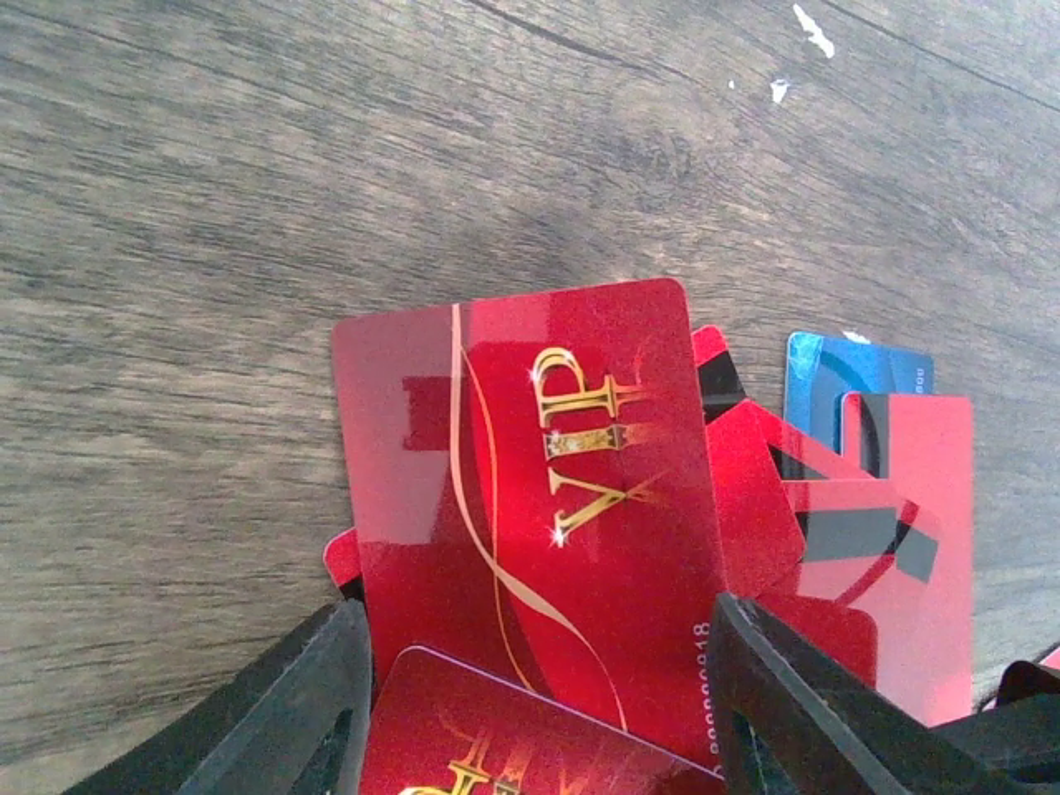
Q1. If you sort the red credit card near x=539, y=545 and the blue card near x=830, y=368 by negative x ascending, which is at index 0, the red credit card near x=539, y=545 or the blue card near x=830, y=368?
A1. The blue card.

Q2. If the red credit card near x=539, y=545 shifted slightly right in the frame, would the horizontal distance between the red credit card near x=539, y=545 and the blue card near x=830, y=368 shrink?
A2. Yes.

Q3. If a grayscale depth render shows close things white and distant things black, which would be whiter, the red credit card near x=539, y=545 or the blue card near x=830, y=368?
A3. The red credit card.

